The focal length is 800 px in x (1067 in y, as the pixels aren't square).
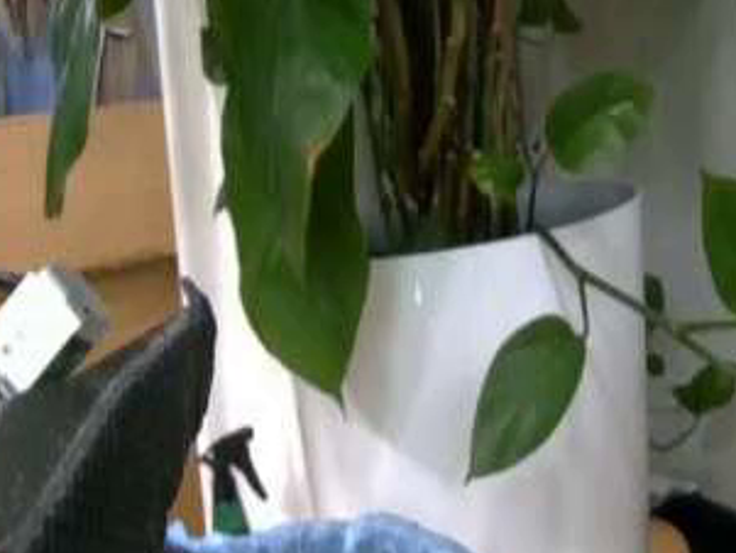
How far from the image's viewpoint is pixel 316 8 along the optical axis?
0.522 m

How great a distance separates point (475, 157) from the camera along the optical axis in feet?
2.146

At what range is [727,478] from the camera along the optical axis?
100.6 cm

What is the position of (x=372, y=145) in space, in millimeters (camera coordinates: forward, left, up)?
(730, -8, 89)

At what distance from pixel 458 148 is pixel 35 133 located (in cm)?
70.7

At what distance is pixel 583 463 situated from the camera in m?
0.690

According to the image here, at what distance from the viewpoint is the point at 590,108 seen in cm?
55.8

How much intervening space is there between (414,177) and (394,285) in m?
0.109

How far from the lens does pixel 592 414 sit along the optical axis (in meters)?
0.685

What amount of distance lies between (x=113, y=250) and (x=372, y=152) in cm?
61.4

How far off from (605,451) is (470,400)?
0.142m

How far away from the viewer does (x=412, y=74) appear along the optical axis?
2.411 ft

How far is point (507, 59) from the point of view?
737 millimetres

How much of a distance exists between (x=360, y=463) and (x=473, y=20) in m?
0.320

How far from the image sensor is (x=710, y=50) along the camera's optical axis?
943 millimetres

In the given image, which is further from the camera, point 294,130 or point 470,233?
point 470,233

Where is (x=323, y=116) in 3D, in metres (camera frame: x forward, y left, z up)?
(0.493, 0.024, 0.073)

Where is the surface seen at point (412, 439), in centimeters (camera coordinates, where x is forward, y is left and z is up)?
(68.8, -4.1, -10.7)

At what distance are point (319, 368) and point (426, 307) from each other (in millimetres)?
104
